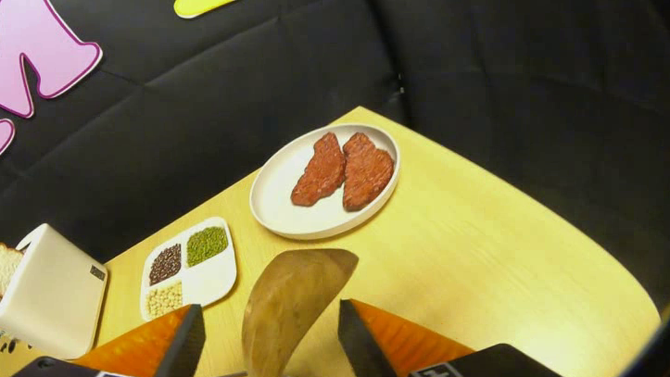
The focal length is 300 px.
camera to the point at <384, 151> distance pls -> 34.8cm
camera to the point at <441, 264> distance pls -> 24.2cm
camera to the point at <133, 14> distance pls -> 34.8cm
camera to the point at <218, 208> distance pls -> 42.5cm
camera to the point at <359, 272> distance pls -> 26.7cm
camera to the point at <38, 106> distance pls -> 30.7cm
